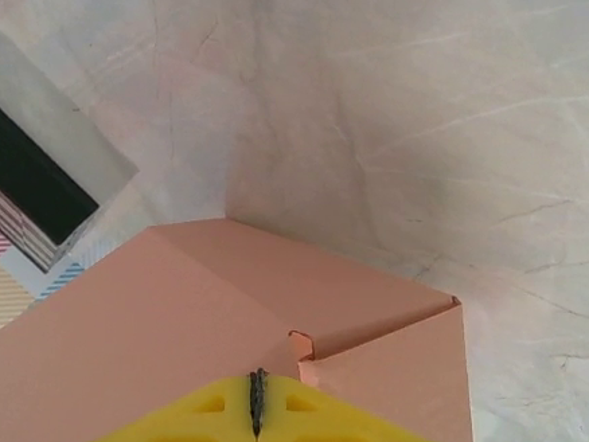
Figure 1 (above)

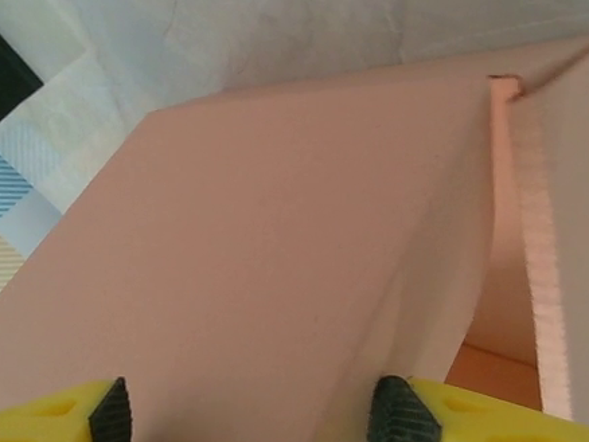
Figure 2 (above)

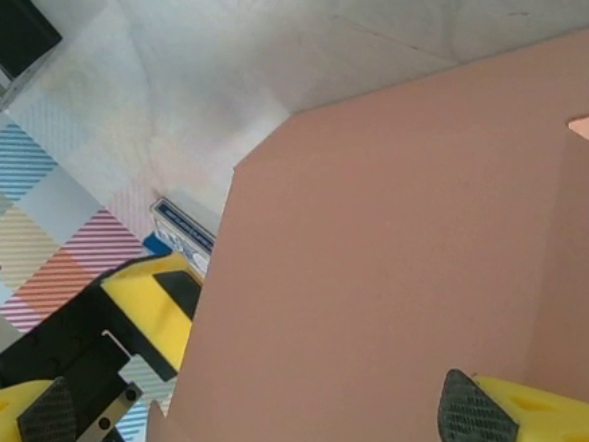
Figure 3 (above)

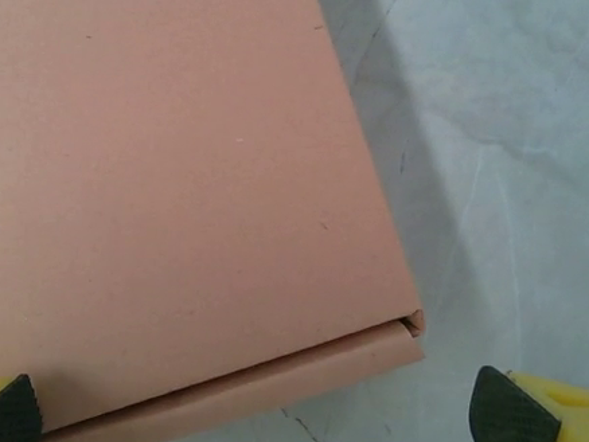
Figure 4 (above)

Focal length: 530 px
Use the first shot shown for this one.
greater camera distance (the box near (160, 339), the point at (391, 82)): box near (160, 339)
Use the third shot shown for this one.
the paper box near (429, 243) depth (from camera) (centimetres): 12.6
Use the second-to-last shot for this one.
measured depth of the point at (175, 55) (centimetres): 26.4
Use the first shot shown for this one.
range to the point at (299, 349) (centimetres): 12.3
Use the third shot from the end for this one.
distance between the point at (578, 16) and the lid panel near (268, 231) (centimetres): 8.3
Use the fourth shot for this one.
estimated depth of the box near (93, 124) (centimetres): 10.2
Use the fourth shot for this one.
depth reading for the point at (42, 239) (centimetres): 9.8
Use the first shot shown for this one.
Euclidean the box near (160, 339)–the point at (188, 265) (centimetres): 3.8
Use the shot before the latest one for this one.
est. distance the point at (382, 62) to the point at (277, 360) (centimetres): 10.3
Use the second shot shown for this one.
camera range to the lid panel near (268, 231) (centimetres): 11.8
